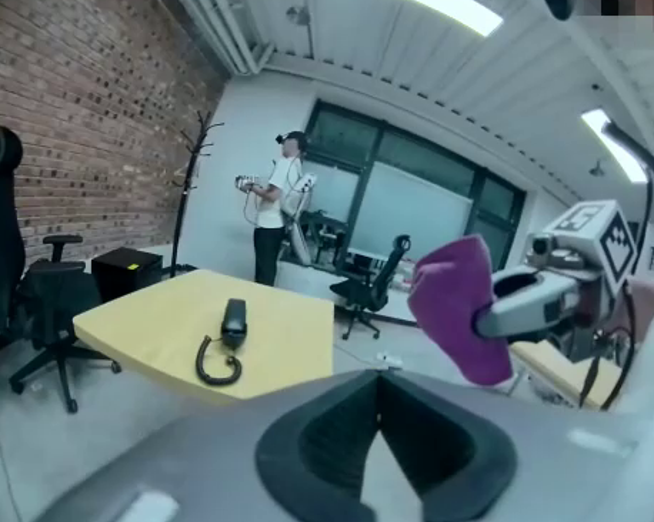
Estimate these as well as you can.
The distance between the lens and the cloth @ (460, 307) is 0.14 m.
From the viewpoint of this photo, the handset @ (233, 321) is 0.47 m away.
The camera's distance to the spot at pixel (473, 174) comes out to 2.63 m.
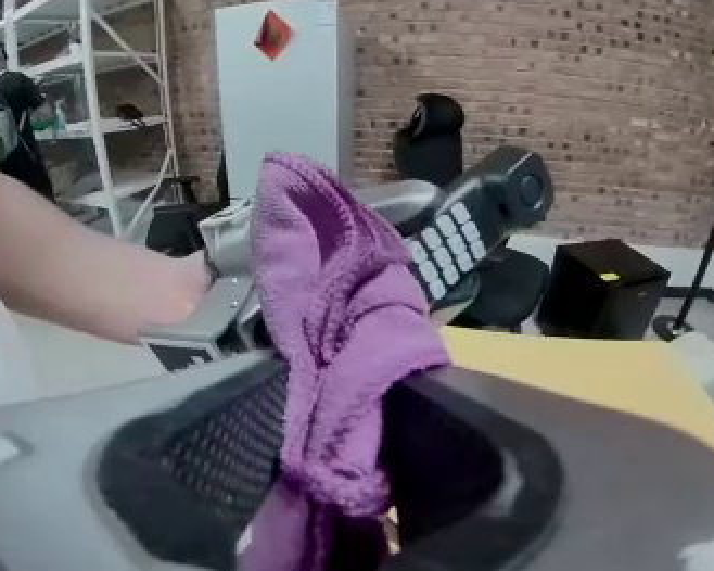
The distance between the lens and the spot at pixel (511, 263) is 1.43 m.
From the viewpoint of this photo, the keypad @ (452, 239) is 0.17 m away.
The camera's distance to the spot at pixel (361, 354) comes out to 0.10 m.
